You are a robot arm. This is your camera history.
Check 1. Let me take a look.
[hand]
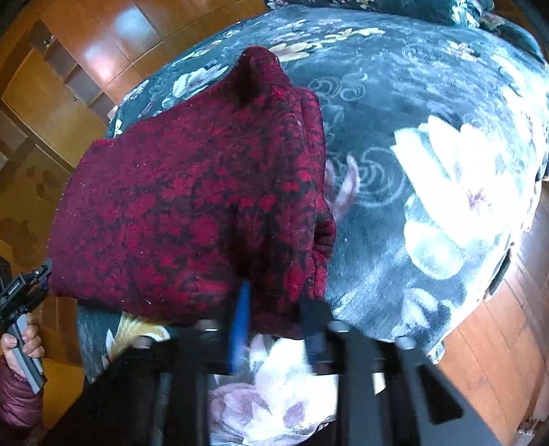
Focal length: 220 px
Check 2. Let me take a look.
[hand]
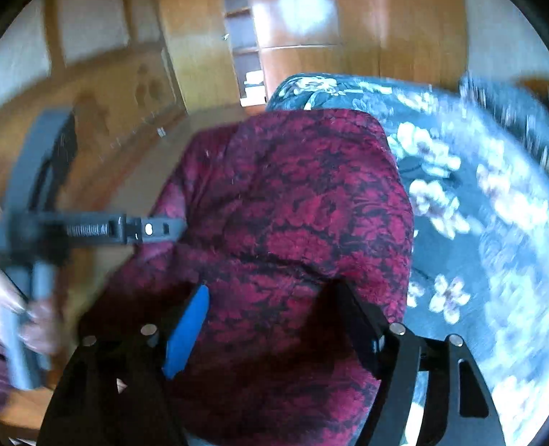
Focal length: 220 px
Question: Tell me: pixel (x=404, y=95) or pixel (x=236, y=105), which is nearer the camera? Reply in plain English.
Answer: Pixel (x=404, y=95) is the nearer one.

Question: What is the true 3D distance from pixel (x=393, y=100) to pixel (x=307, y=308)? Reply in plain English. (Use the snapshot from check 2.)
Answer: I get 69.1 centimetres.

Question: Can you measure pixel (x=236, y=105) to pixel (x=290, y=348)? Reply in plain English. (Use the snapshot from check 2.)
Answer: Around 269.7 centimetres, point to point.

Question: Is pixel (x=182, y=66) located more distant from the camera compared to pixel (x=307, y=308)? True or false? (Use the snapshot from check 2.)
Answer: true

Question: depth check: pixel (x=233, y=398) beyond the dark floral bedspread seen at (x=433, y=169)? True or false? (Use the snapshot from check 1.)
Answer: false

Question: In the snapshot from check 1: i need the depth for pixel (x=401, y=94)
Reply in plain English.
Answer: 19.8 centimetres.

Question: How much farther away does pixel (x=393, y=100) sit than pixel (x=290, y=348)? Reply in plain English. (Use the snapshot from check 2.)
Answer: About 42.5 centimetres further away.

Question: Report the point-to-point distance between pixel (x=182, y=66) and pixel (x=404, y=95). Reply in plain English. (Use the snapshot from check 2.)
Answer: Around 251.2 centimetres.

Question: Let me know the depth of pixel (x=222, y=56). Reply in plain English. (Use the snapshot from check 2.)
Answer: Roughly 191.5 centimetres.

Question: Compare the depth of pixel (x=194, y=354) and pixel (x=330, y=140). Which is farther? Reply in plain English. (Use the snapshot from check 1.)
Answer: Pixel (x=330, y=140) is the more distant one.

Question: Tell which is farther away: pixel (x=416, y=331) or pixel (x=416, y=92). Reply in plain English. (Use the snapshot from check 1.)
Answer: Probably pixel (x=416, y=92).

